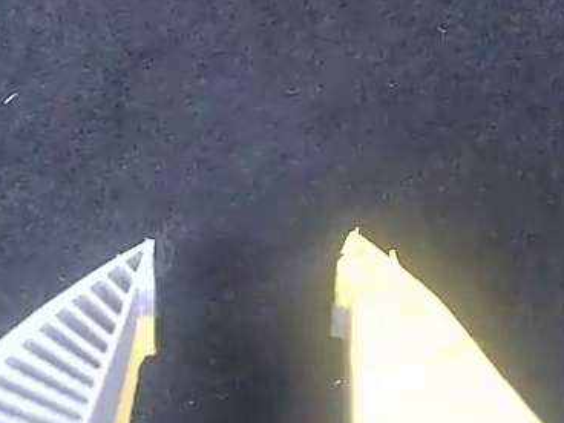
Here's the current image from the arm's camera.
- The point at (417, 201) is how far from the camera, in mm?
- 166mm.
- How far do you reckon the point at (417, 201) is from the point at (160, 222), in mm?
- 60mm.
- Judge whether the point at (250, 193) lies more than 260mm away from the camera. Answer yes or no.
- No.
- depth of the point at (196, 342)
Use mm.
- 156mm.
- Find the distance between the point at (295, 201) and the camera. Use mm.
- 158mm.
